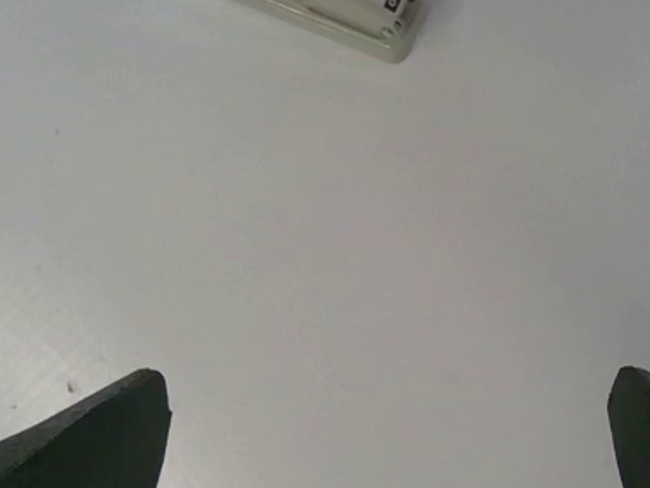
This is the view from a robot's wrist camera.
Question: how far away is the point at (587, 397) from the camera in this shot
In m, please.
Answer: 0.298 meters

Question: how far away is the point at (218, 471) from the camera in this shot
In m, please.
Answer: 0.318 meters

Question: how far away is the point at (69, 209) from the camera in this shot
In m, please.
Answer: 0.352 meters

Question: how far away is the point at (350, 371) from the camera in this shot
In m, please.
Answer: 0.317 meters

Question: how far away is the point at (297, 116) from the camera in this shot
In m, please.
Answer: 0.342 meters

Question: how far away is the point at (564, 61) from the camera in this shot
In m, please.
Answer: 0.327 meters

